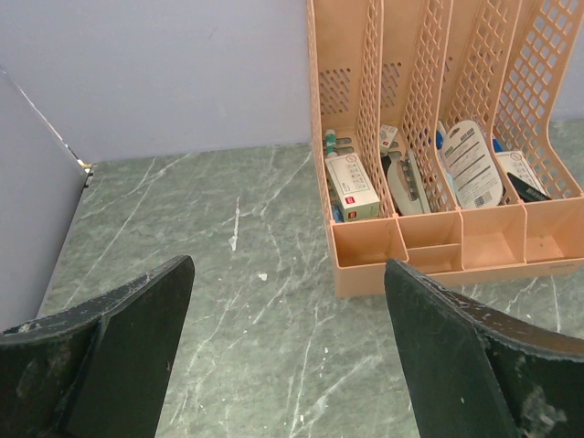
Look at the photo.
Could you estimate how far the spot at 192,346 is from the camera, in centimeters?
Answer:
Roughly 46.3 centimeters.
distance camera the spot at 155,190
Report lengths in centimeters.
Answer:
Roughly 62.5 centimeters.
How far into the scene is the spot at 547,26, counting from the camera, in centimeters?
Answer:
Roughly 47.6 centimeters.
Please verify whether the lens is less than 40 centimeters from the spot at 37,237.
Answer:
Nope.
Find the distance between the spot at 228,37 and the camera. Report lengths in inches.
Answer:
Roughly 20.3 inches.
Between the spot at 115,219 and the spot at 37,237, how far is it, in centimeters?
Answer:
Roughly 11.7 centimeters.
